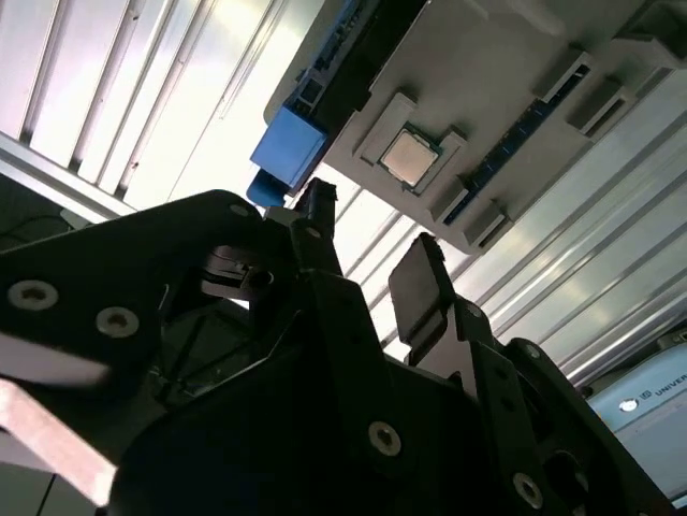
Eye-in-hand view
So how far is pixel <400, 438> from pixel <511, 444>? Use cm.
Approximately 2.4cm.
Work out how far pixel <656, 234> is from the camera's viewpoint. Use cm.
It's roughly 35.3cm from the lens.
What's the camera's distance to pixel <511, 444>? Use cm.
Roughly 7.7cm from the viewpoint.
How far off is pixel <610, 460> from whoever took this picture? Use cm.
I'd say 9.0cm.
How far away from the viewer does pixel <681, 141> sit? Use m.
Maybe 0.314m.
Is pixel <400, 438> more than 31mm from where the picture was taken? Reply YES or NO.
YES.
